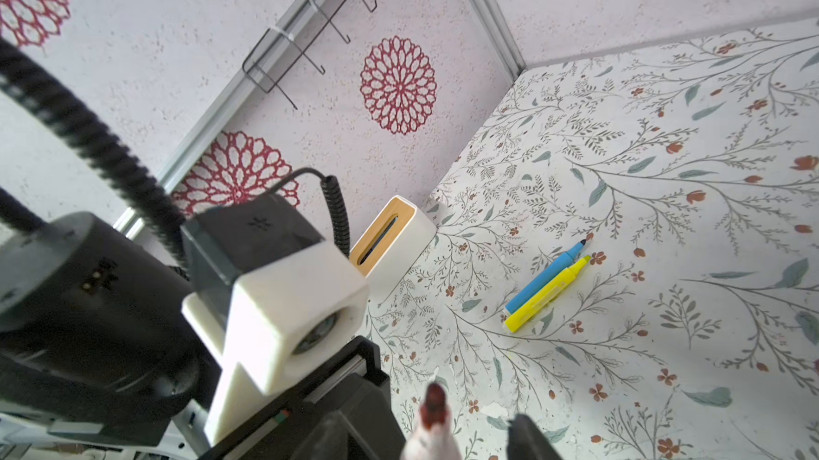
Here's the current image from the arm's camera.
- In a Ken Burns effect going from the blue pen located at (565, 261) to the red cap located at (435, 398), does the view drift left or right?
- left
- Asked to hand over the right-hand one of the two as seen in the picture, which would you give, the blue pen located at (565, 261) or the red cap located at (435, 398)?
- the blue pen
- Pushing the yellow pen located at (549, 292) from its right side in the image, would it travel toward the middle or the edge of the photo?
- the middle
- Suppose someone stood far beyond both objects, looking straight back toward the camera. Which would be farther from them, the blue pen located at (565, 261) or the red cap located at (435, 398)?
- the red cap
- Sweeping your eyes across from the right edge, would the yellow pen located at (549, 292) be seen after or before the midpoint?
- before
